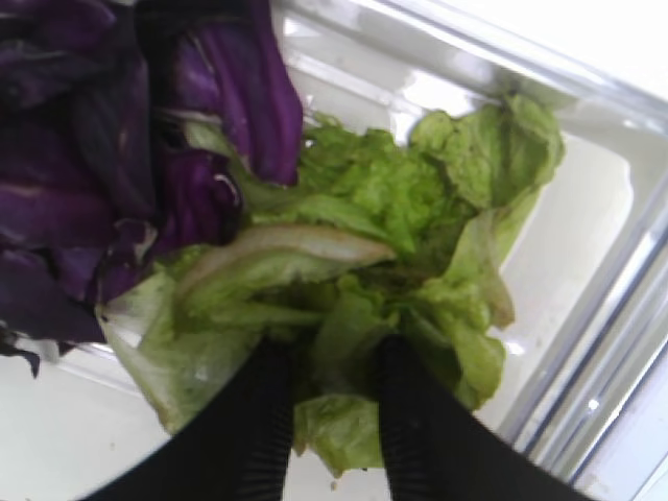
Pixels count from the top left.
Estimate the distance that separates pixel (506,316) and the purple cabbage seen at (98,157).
About 97 mm apart.
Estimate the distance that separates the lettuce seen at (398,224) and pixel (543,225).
About 50 mm apart.
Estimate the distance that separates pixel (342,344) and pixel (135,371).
About 58 mm apart.
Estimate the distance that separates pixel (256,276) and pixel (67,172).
About 47 mm apart.
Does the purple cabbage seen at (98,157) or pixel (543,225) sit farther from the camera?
I think pixel (543,225).
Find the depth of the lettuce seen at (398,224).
The lettuce seen at (398,224) sits about 119 mm away.
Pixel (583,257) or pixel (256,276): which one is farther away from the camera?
That's pixel (583,257).
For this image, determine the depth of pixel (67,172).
114 mm from the camera.
